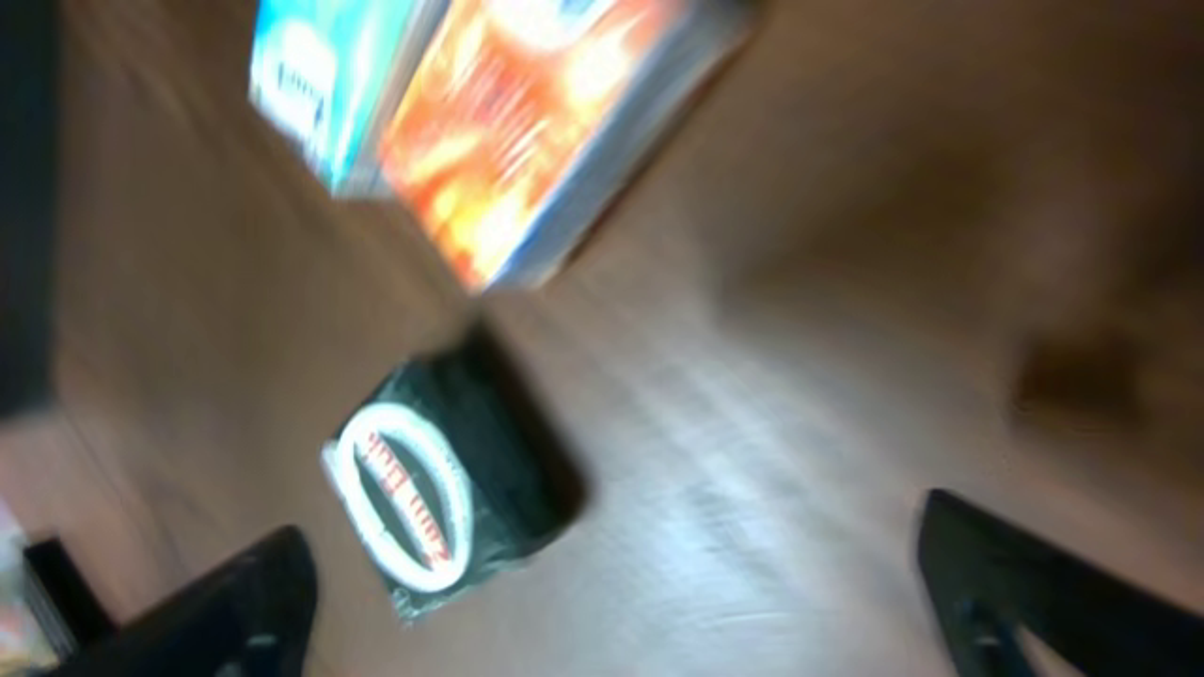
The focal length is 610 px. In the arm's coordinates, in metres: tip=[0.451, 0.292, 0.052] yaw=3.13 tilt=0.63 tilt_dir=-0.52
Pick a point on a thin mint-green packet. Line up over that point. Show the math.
Thin mint-green packet: pixel (335, 53)
Where the gripper would land: (733, 453)
Gap right in the picture ≈ -0.091 m
Gap up in the picture ≈ 0.095 m
Picture right, in the arm's axes = (cos(yaw), sin(yaw)) = (cos(3.13), sin(3.13)) = (-1.000, 0.012)
Picture up, in the arm's axes = (-sin(yaw), cos(yaw)) = (-0.012, -1.000)
Move = gap right × picture right + gap up × picture up = -0.091 × (-1.000, 0.012) + 0.095 × (-0.012, -1.000) = (0.090, -0.096) m
Goal = tip + move = (0.451, 0.292) + (0.090, -0.096) = (0.541, 0.196) m
Length of the move = √(0.090² + (-0.096)²) = 0.132 m
Lined up to begin with (within 0.02 m)? 0.132 ≥ 0.02, so no
